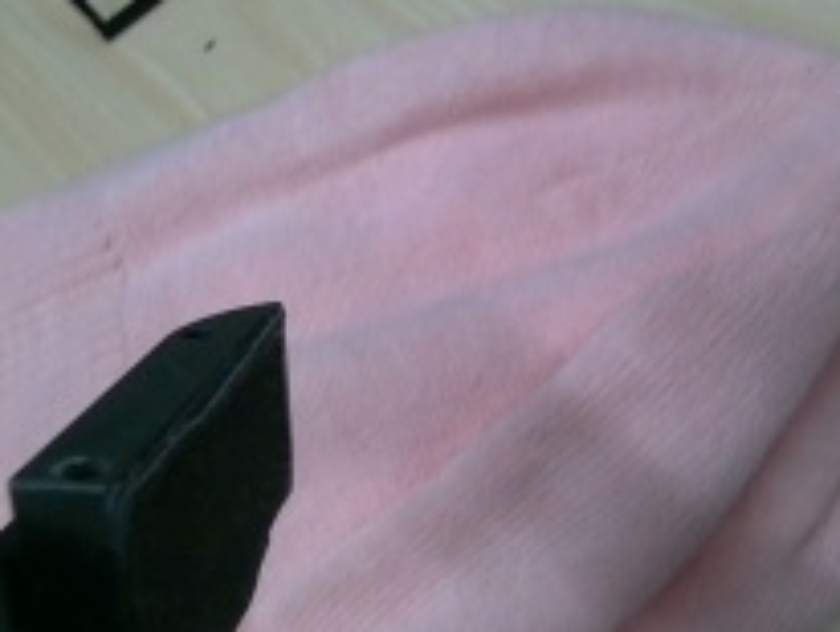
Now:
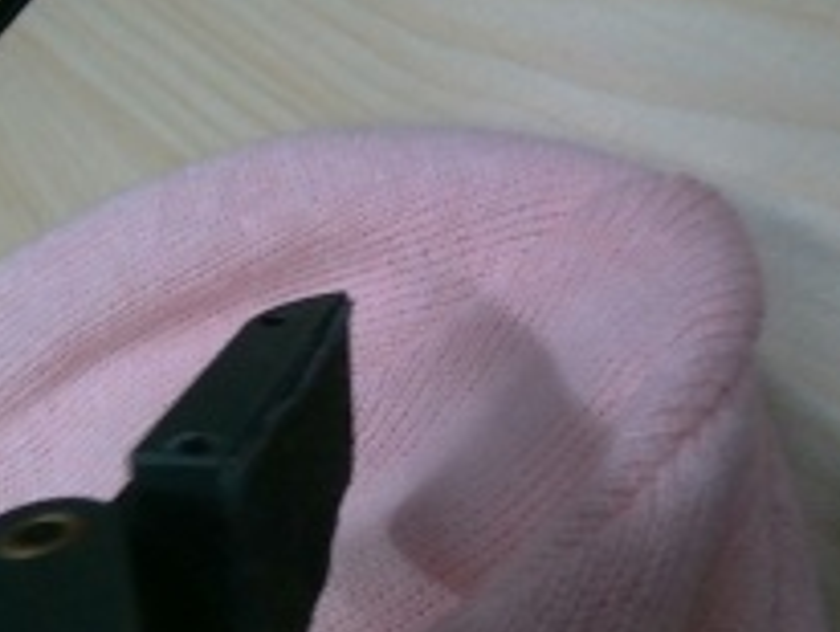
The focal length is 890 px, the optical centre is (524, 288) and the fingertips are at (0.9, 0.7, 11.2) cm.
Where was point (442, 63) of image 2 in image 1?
out of view
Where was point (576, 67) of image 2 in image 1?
[747, 14]
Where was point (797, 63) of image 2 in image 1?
out of view
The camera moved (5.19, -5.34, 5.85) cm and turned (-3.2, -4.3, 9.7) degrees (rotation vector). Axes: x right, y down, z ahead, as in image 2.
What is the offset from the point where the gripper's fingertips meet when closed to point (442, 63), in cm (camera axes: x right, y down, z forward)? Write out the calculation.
Match in image 1: out of view, so can't triangulate
Depth by eye ≈ 17.5 cm
Right of the camera = (x - centre x) × depth / focal length = (442 - 524) × 17.5 / 890 = -1.6 cm
Down from the camera = (y - centre y) × depth / focal length = (63 - 288) × 17.5 / 890 = -4.4 cm
Offset = (right, down, depth) - fingertips = (-1.6, -4.4, 17.5) - (0.9, 0.7, 11.2) = (-2.5, -5.1, 6.3) cm
Is that point where the fingertips would close? no
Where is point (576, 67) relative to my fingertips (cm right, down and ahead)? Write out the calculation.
Match in image 1: (747, 14)
Lens distortion: small
With the camera's turn undone = (747, 14) rotated by (3.2, 4.3, -9.7) degrees = (768, -89)
Parallax in x = 768 - 576 = 192 px
Pixels from centre = 768 - 524 = 244 px
Depth = (focal length × move right - pixels from centre × move ahead) / parallax = (890 × 5.19 - 244 × 5.85) / 192 = (4619.1 - 1427.4) / 192 = 3191.7 / 192 = 16.6 cm
Right of the camera = (x - centre x) × depth / focal length = (576 - 524) × 16.6 / 890 = 1.0 cm
Down from the camera = (y - centre y) × depth / focal length = (67 - 288) × 16.6 / 890 = -4.1 cm
Offset = (right, down, depth) - fingertips = (1.0, -4.1, 16.6) - (0.9, 0.7, 11.2) = (0.1, -4.8, 5.4) cm
Is that point where the fingertips would close? no
